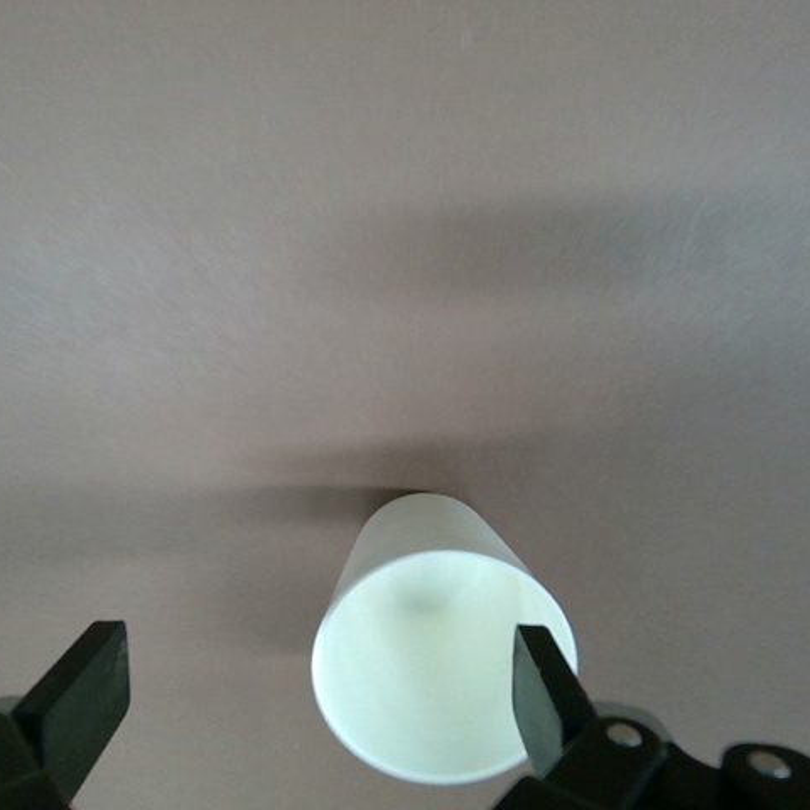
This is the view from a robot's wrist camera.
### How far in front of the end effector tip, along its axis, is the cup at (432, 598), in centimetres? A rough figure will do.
Estimated 10 centimetres.

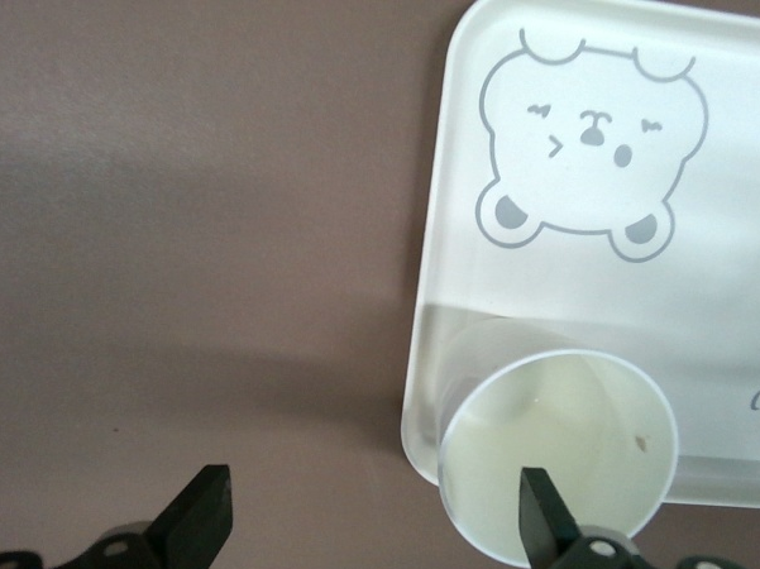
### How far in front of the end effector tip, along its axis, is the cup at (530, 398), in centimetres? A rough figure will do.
Estimated 7 centimetres.

